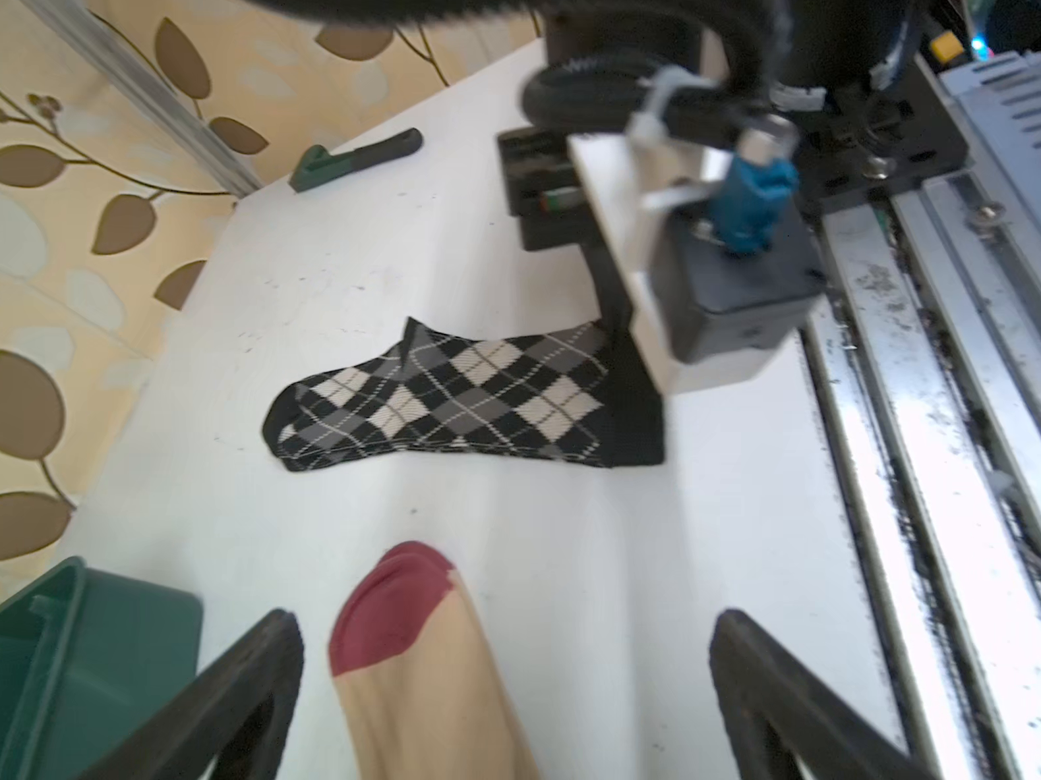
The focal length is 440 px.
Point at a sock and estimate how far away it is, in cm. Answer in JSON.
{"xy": [432, 723], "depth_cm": 20.5}
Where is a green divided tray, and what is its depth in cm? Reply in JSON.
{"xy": [62, 715], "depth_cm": 22.6}
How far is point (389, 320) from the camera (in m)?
0.38
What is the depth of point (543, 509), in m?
0.24
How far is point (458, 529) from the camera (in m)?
0.26
